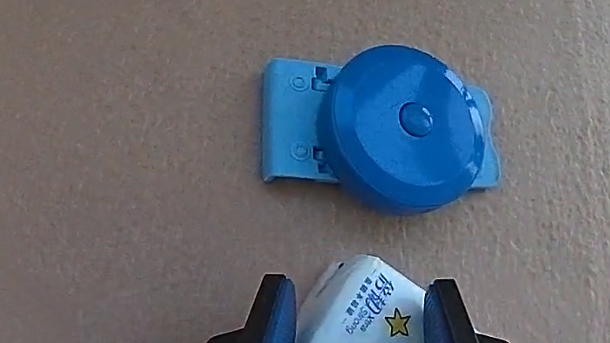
Which half, top or bottom, does the blue tape measure occupy after the frame is given a three-quarter turn anticlockwise? Answer: Bottom
If you ran np.fliplr on the photo, which side would the blue tape measure appear on, left or right? Answer: Left
